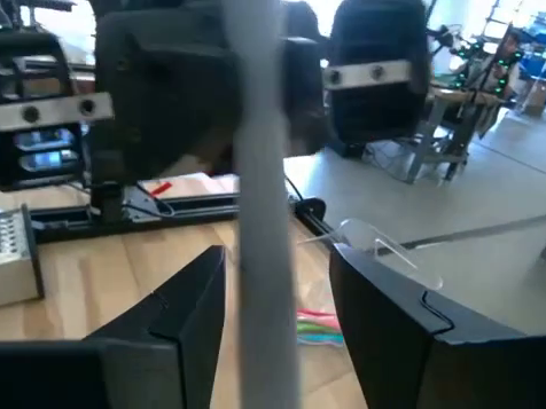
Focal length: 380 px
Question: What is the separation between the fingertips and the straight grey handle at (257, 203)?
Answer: about 2.2 centimeters

